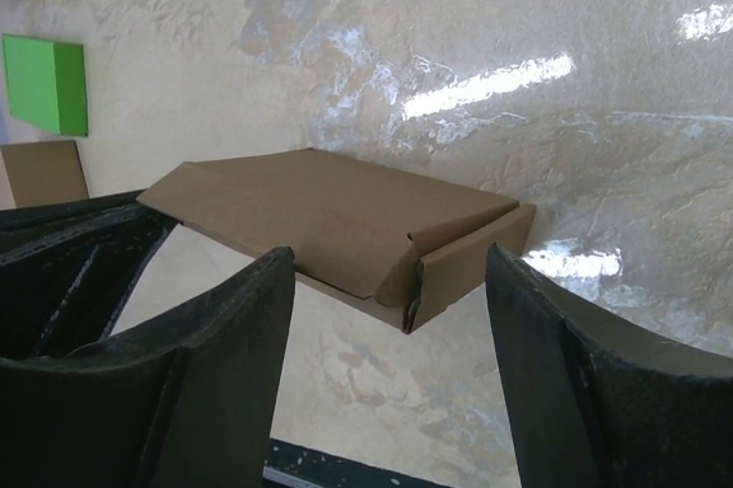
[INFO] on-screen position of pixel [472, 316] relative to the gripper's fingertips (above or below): below
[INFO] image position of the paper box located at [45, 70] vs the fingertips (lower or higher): higher
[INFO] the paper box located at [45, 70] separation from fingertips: 445 mm
